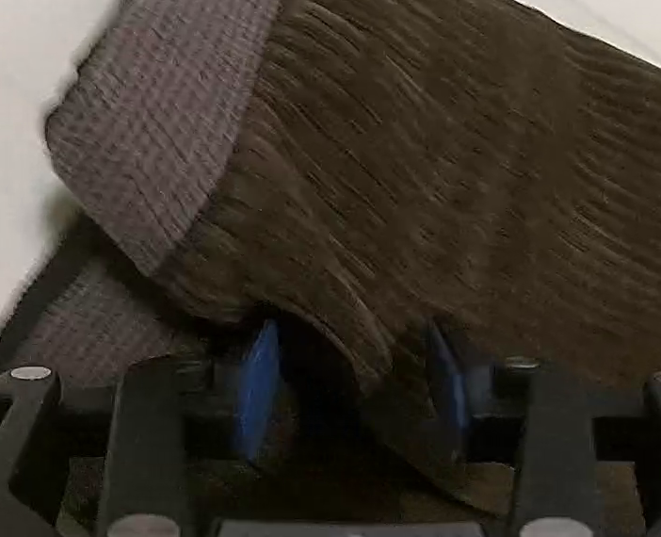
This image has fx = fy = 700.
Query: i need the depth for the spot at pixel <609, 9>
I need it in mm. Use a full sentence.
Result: The spot at pixel <609, 9> is at a depth of 297 millimetres.
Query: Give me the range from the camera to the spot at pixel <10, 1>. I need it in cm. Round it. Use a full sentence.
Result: The depth of the spot at pixel <10, 1> is 20 centimetres.
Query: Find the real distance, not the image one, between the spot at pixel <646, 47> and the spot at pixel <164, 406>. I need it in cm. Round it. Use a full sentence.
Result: distance from the spot at pixel <646, 47> to the spot at pixel <164, 406> is roughly 30 centimetres
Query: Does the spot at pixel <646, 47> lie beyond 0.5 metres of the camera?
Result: no
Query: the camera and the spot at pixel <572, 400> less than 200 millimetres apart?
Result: yes
